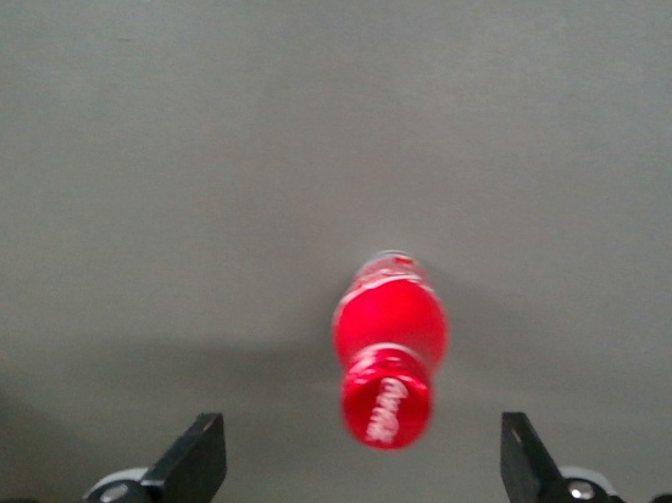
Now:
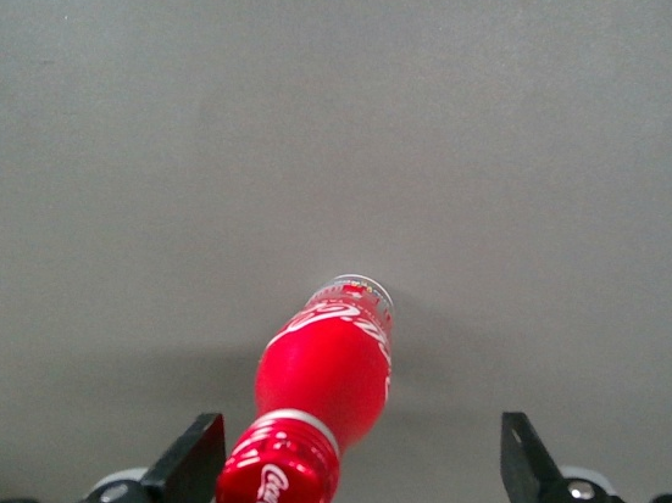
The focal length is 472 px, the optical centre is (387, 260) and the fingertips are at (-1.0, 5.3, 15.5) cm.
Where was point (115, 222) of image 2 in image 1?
[178, 191]
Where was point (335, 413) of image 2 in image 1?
[423, 348]
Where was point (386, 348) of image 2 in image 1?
[442, 310]
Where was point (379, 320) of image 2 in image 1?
[430, 289]
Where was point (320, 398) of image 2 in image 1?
[409, 337]
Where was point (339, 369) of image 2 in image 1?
[416, 319]
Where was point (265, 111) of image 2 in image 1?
[325, 96]
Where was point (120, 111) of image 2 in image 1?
[190, 89]
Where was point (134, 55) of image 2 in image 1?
[207, 37]
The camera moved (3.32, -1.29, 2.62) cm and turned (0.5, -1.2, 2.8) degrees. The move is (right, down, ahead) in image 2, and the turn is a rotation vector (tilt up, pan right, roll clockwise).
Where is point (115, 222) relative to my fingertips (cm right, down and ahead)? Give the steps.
In image 1: (178, 191)
Lens distortion: small
With the camera's turn undone = (178, 191) rotated by (-0.5, 1.2, -2.8) degrees = (187, 206)
Shift in x = 187 - 115 = 72 px
Pixels from centre = 187 - 387 = -200 px
Depth = (focal length × move right - pixels from centre × move ahead) / shift = (472 × 3.32 - (-200) × 2.62) / 72 = (1567.04 - (-524)) / 72 = 2091.04 / 72 = 29.0 cm
Right of the camera ≈ -16.9 cm
Down from the camera ≈ -2.4 cm
Offset = (right, down, depth) - fingertips = (-16.9, -2.4, 29.0) - (-1.0, 5.3, 15.5) = (-15.9, -7.7, 13.5) cm
Between the fingers? no
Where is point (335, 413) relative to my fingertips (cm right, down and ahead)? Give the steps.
In image 1: (423, 348)
Lens distortion: small
With the camera's turn undone = (423, 348) rotated by (-0.5, 1.2, -2.8) degrees = (437, 350)
Shift in x = 437 - 335 = 102 px
Pixels from centre = 437 - 387 = 50 px
Depth = (focal length × move right - pixels from centre × move ahead) / shift = (472 × 3.32 - 50 × 2.62) / 102 = (1567.04 - 131) / 102 = 1436.04 / 102 = 14.1 cm
Right of the camera = (x - centre x) × depth / focal length = (335 - 387) × 14.1 / 472 = -1.6 cm
Down from the camera = (y - centre y) × depth / focal length = (413 - 260) × 14.1 / 472 = 4.6 cm
Offset = (right, down, depth) - fingertips = (-1.6, 4.6, 14.1) - (-1.0, 5.3, 15.5) = (-0.6, -0.7, -1.4) cm
Between the fingers? yes
